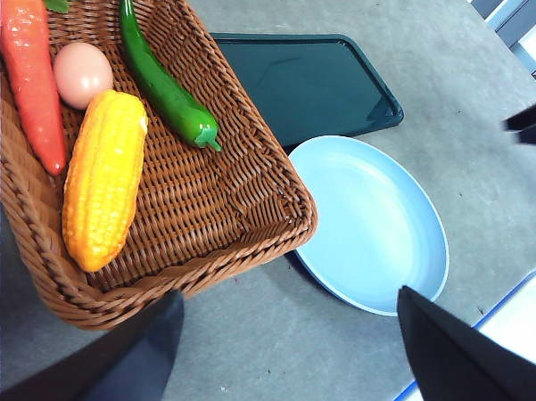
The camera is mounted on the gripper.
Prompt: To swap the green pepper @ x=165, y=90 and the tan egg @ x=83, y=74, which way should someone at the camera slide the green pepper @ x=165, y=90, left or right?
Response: left

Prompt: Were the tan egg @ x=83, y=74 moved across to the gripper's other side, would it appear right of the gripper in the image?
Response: yes

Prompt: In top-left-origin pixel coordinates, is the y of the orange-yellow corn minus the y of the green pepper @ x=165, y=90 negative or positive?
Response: positive

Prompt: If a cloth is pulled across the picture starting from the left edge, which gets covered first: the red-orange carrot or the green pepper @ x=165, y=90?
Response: the red-orange carrot

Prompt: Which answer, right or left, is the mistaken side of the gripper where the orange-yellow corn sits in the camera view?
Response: right

